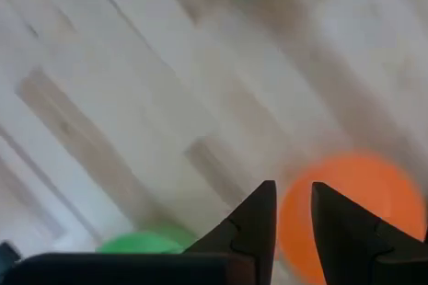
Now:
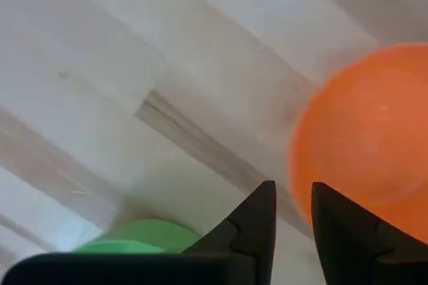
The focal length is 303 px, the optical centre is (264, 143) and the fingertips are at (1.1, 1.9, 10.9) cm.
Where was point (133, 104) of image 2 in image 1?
[183, 145]
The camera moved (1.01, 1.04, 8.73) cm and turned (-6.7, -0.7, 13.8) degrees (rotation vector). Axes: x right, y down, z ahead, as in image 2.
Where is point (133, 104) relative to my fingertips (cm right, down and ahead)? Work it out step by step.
Same point in image 1: (183, 145)
Lens distortion: small
With the camera's turn undone = (183, 145) rotated by (6.7, 0.7, -13.8) degrees = (185, 129)
Parallax in x = 185 - 133 = 52 px
Pixels from centre = 185 - 264 = -79 px
Depth = (focal length × move right - pixels from centre × move ahead) / parallax = (303 × 1.01 - (-79) × 8.73) / 52 = (306.03 - (-689.67)) / 52 = 995.7 / 52 = 19.1 cm
Right of the camera = (x - centre x) × depth / focal length = (133 - 264) × 19.1 / 303 = -8.3 cm
Down from the camera = (y - centre y) × depth / focal length = (104 - 143) × 19.1 / 303 = -2.5 cm
Offset = (right, down, depth) - fingertips = (-8.3, -2.5, 19.1) - (1.1, 1.9, 10.9) = (-9.4, -4.4, 8.2) cm
Between the fingers? no
